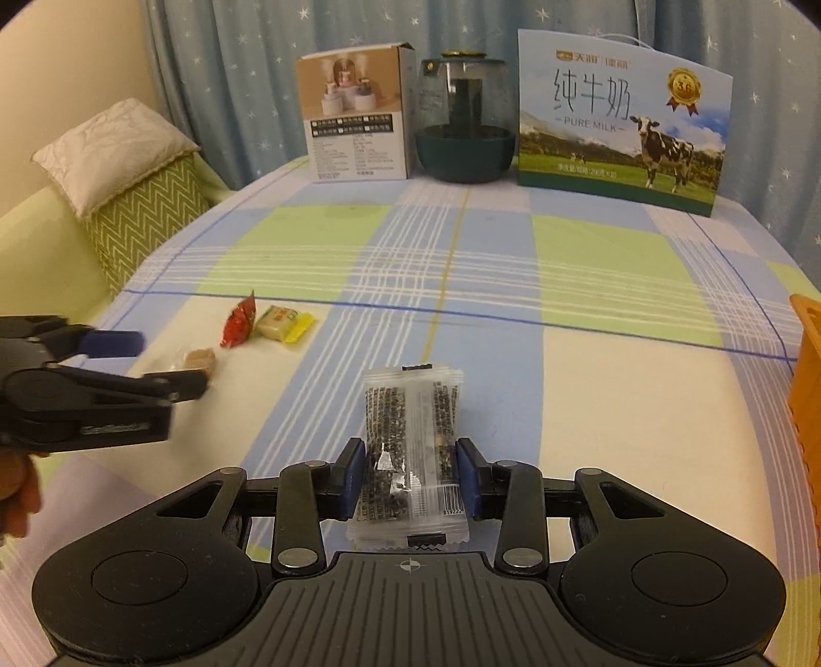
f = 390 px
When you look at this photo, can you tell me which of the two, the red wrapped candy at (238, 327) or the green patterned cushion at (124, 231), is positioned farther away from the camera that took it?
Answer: The green patterned cushion
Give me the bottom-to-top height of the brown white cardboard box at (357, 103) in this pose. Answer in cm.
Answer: Around 16.9cm
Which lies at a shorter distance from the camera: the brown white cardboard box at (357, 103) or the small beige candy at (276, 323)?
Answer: The small beige candy
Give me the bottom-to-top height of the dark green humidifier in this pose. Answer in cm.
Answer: Around 15.1cm
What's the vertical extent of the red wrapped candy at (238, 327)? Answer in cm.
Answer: Around 2.4cm
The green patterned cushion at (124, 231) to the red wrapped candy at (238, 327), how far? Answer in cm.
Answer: Around 93.7cm
